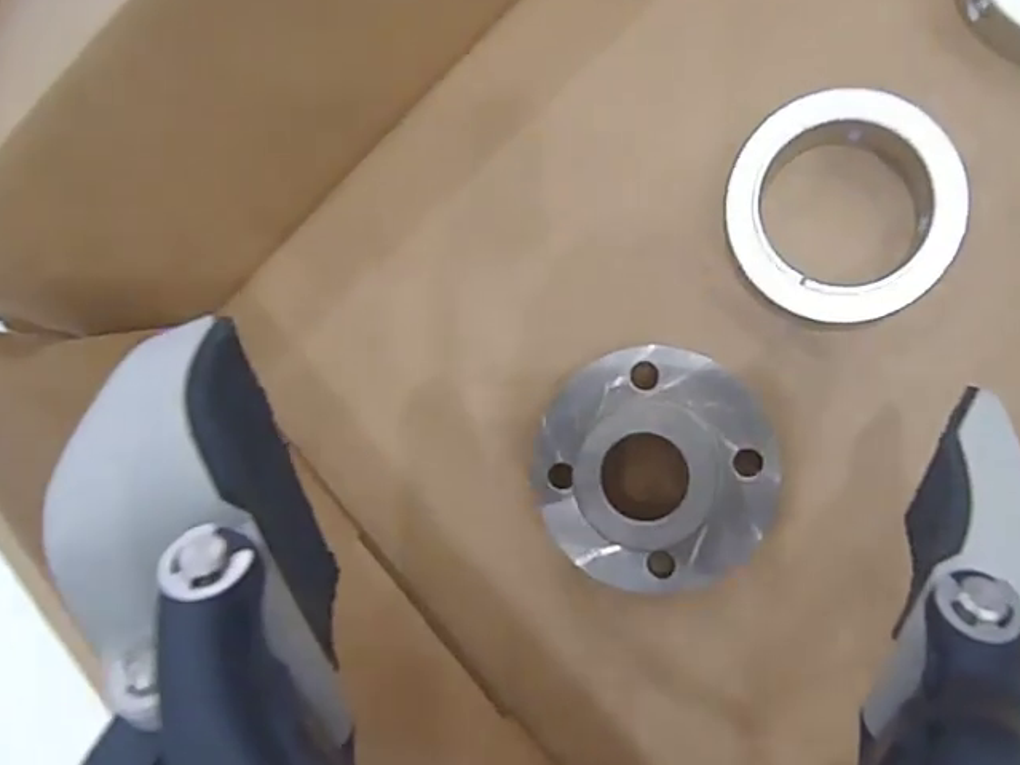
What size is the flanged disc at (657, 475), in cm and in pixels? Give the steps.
Real span ≈ 5.5 cm
Endpoints: (599, 358), (710, 581)
Apparent span = √((710 − 599)² + (581 − 358)²) = 249 px
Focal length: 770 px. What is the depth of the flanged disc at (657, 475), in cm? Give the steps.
Distance from the camera = focal length × real span / apparent span = 770 × 5.5 / 249 = 17.0 cm
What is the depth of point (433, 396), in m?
0.19
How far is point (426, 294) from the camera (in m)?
0.19
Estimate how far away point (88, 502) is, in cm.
8.9
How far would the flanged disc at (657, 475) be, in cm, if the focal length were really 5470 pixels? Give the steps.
Distance from the camera = focal length × real span / apparent span = 5470 × 5.5 / 249 = 120.8 cm
